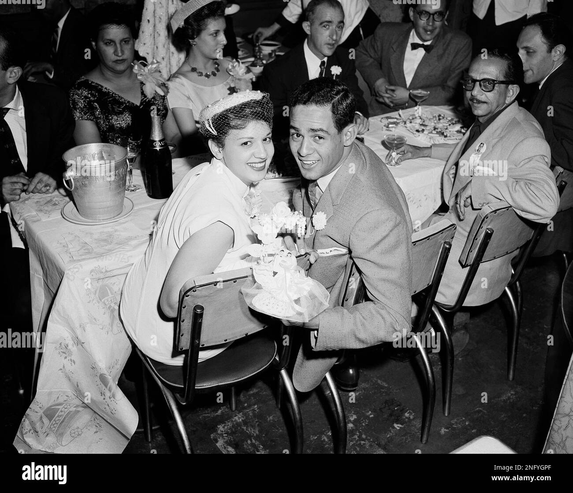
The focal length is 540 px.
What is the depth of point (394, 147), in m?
2.934
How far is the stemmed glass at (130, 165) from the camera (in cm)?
252.7
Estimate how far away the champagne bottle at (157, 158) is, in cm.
239.6
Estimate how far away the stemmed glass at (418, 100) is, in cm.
351.4
